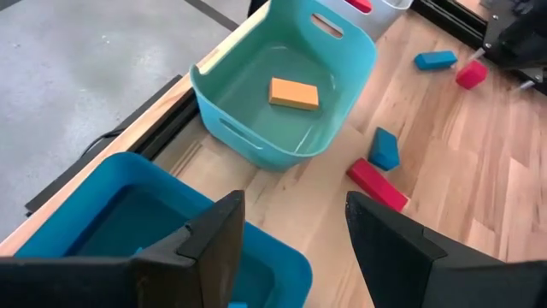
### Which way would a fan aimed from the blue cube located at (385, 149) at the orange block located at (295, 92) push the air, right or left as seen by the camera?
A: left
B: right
A

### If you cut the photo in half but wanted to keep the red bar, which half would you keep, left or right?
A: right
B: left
A

